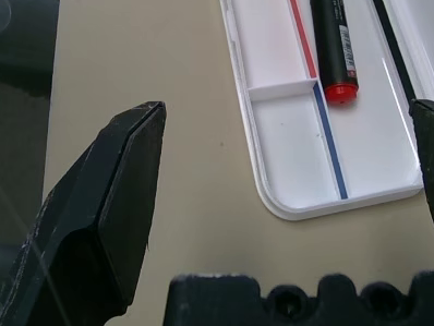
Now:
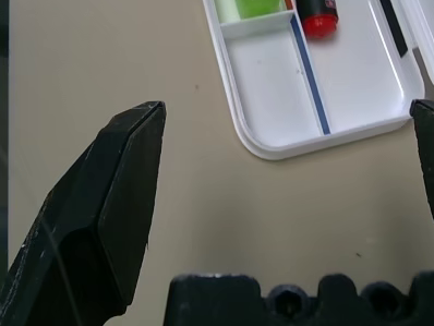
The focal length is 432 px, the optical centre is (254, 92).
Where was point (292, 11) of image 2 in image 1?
[315, 79]
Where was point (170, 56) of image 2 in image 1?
[199, 114]
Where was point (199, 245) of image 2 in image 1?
hidden
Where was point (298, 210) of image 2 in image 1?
[313, 272]
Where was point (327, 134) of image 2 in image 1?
[345, 199]
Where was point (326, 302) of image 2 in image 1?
on the gripper
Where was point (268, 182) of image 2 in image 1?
[286, 242]
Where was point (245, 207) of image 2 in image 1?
[263, 266]
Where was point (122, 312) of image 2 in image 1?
on the gripper
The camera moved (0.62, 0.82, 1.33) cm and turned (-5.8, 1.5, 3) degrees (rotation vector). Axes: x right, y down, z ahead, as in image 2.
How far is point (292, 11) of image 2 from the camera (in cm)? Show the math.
Same point in image 1: (315, 79)
Lens distortion: small
Without the rotation = (315, 79) rotated by (5.8, -1.5, -3) degrees = (302, 32)
Shift in y = 32 − 11 = 21 px
Pixels from centre = 32 − 92 = -60 px
Depth = (focal length × move down − pixels from centre × move ahead) ÷ shift = (432 × 0.82 − (-60) × 1.33) ÷ 21 = (354.24 − (-79.8)) ÷ 21 = 434.04 ÷ 21 = 20.7 cm
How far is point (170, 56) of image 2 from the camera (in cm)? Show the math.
Same point in image 1: (199, 114)
Lens distortion: small
Without the rotation = (199, 114) rotated by (5.8, -1.5, -3) degrees = (188, 73)
Shift in x = 188 − 170 = 18 px
Pixels from centre = 188 − 254 = -66 px
Depth = (focal length × move right − pixels from centre × move ahead) ÷ shift = (432 × 0.62 − (-66) × 1.33) ÷ 18 = (267.84 − (-87.78)) ÷ 18 = 355.62 ÷ 18 = 19.8 cm
